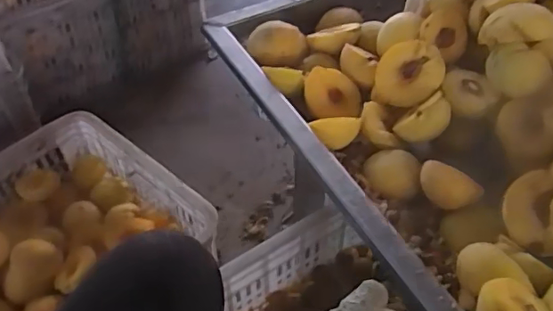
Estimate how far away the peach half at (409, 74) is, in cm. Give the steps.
Edge pixels: (374, 73), (445, 73)
Actual span ~ 8.3 cm
Apparent span = 445 - 374 = 71 px
Focal length ~ 530 px
Distance from the camera = focal length * actual span / apparent span = 530 * 8.3 / 71 = 62.0 cm
